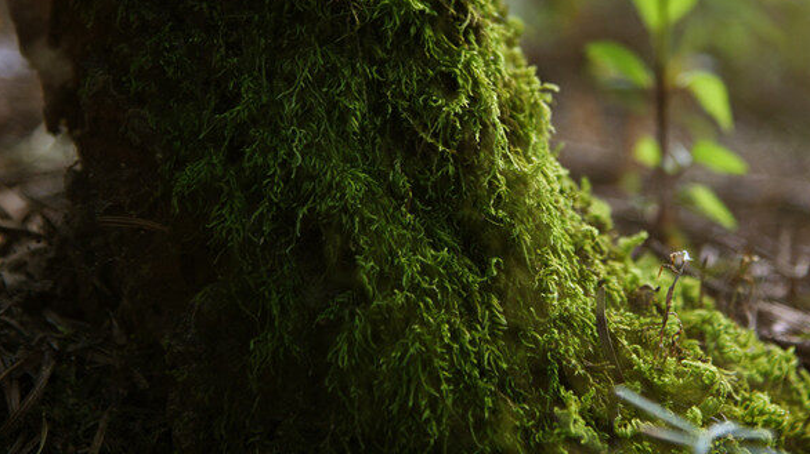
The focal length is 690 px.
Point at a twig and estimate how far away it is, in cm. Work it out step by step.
Pixel: (604, 330)
Edge pixels: (599, 282), (619, 382)
Size in the image = √((619 - 599)² + (382 - 282)²) = 102 px
Actual size ≈ 3.0 cm
Depth = focal length · actual size / size in the image = 690 · 3.0 / 102 = 20.3 cm
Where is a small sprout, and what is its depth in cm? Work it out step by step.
Pixel: (677, 272)
Edge pixels: (660, 347), (679, 251)
Size in the image = √((679 - 660)² + (347 - 251)²) = 98 px
Actual size ≈ 2.9 cm
Depth = focal length · actual size / size in the image = 690 · 2.9 / 98 = 20.4 cm
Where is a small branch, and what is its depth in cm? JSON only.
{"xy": [4, 229], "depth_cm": 27.4}
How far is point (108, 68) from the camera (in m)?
0.209
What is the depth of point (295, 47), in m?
0.201
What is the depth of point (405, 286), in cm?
18.9
